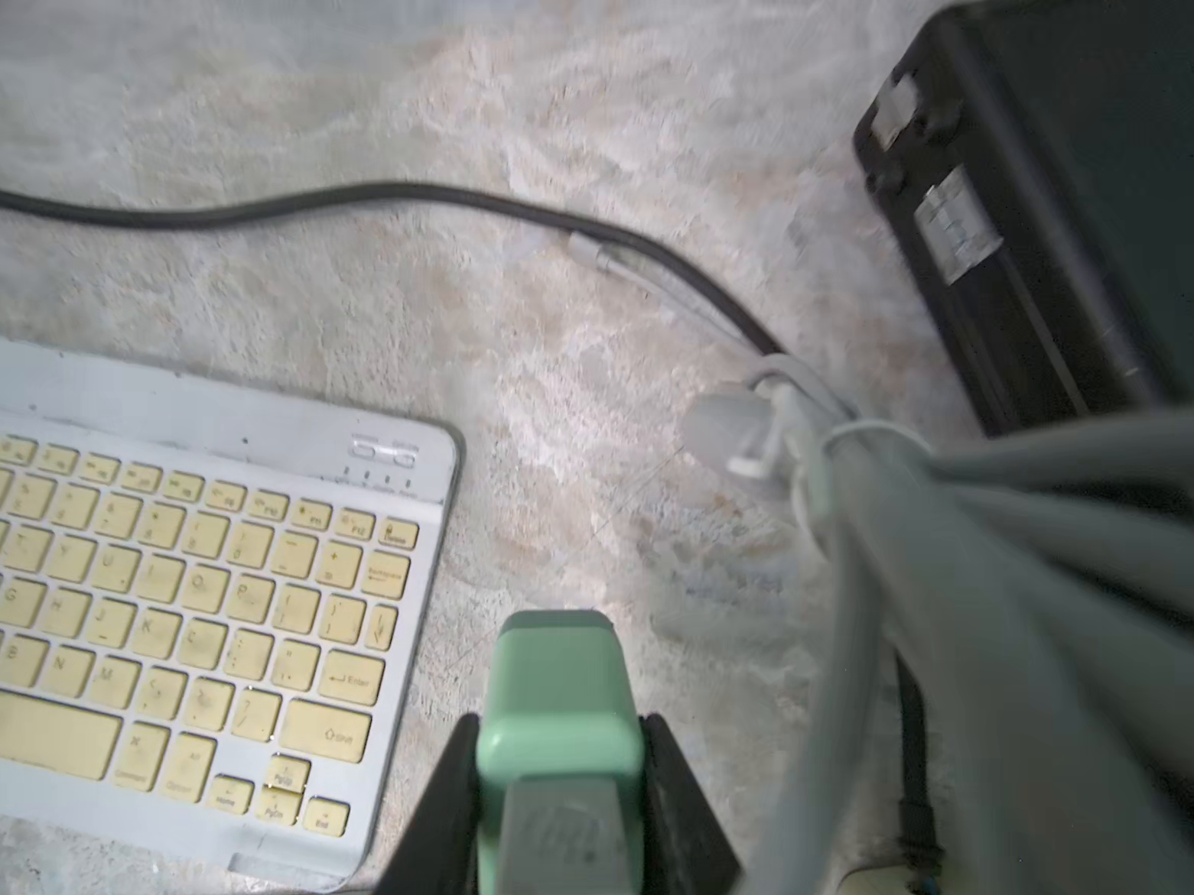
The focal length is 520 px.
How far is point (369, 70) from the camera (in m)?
0.253
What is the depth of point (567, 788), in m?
0.074
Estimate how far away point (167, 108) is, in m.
0.244
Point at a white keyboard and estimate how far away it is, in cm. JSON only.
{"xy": [118, 559], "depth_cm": 19.3}
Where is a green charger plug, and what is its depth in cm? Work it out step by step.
Position in the image: (561, 743)
Edges: (476, 763), (642, 763)
Size in the image = 642 - 476 = 166 px
Real size ≈ 2.5 cm
Depth = focal length * real size / size in the image = 520 * 2.5 / 166 = 7.8 cm
